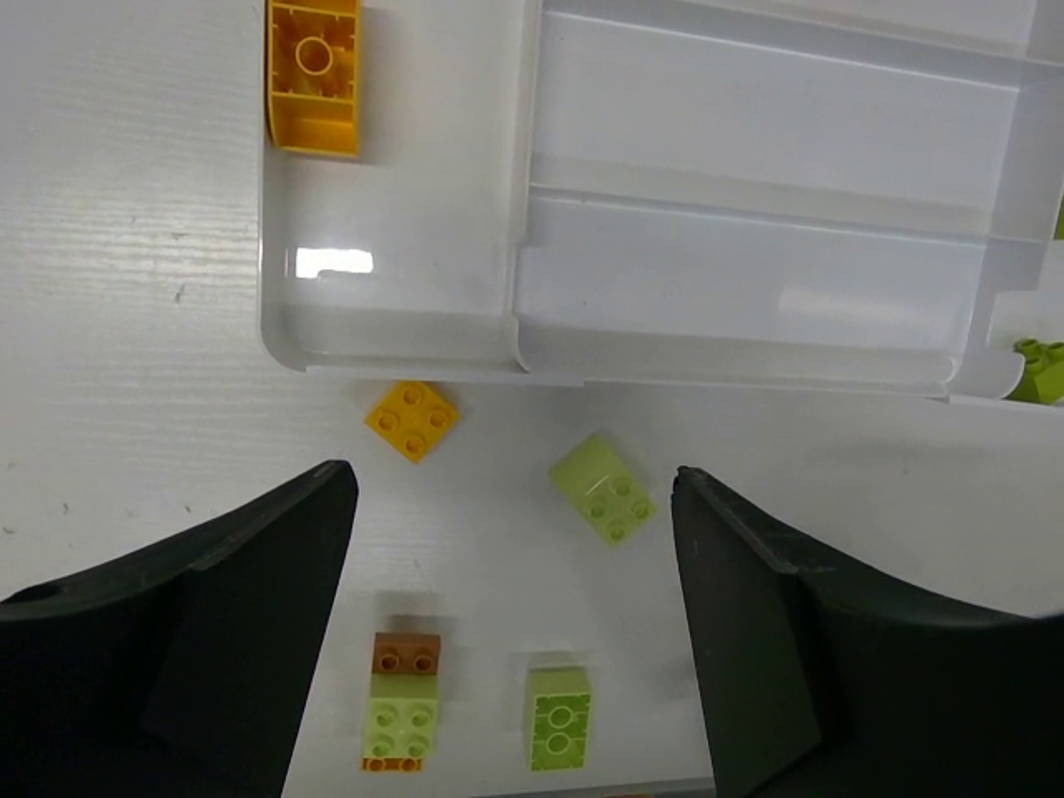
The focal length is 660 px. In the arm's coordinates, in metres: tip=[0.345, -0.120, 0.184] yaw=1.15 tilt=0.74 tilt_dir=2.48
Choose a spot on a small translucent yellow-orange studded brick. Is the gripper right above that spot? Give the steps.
Small translucent yellow-orange studded brick: pixel (416, 416)
Where the gripper would land: (446, 380)
Offset right in the image: about -0.014 m
Offset up in the image: about -0.014 m
Image right, in the arm's axes = (cos(yaw), sin(yaw)) = (cos(1.15), sin(1.15)) = (0.408, 0.913)
Image up, in the arm's axes = (-sin(yaw), cos(yaw)) = (-0.913, 0.408)
Move = offset right * image right + offset up * image up = -0.014 * (0.408, 0.913) + (-0.014) * (-0.913, 0.408) = (0.007, -0.018) m
Target = tip + move = (0.345, -0.120) + (0.007, -0.018) = (0.352, -0.138) m
Distance to move = sqrt(0.007^2 + (-0.018)^2) = 0.019 m
Lined up (within 0.02 m)? 0.019 < 0.02, so yes
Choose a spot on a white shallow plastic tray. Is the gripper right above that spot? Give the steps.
White shallow plastic tray: pixel (752, 192)
Where the gripper would land: (446, 380)
Offset right in the image: about 0.149 m
Offset up in the image: about 0.092 m
Image right, in the arm's axes = (cos(yaw), sin(yaw)) = (cos(1.15), sin(1.15)) = (0.408, 0.913)
Image up, in the arm's axes = (-sin(yaw), cos(yaw)) = (-0.913, 0.408)
Move = offset right * image right + offset up * image up = 0.149 * (0.408, 0.913) + 0.092 * (-0.913, 0.408) = (-0.023, 0.174) m
Target = tip + move = (0.345, -0.120) + (-0.023, 0.174) = (0.322, 0.054) m
Distance to move = sqrt((-0.023)^2 + 0.174^2) = 0.176 m
Lined up (within 0.02 m)? 0.176 >= 0.02, so no
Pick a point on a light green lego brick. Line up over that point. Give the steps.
Light green lego brick: pixel (592, 477)
Where the gripper would land: (446, 380)
Offset right in the image: about 0.070 m
Offset up in the image: about -0.048 m
Image right, in the arm's axes = (cos(yaw), sin(yaw)) = (cos(1.15), sin(1.15)) = (0.408, 0.913)
Image up, in the arm's axes = (-sin(yaw), cos(yaw)) = (-0.913, 0.408)
Move = offset right * image right + offset up * image up = 0.070 * (0.408, 0.913) + (-0.048) * (-0.913, 0.408) = (0.072, 0.044) m
Target = tip + move = (0.345, -0.120) + (0.072, 0.044) = (0.417, -0.076) m
Distance to move = sqrt(0.072^2 + 0.044^2) = 0.084 m
Already lined up (within 0.02 m)? 0.084 >= 0.02, so no
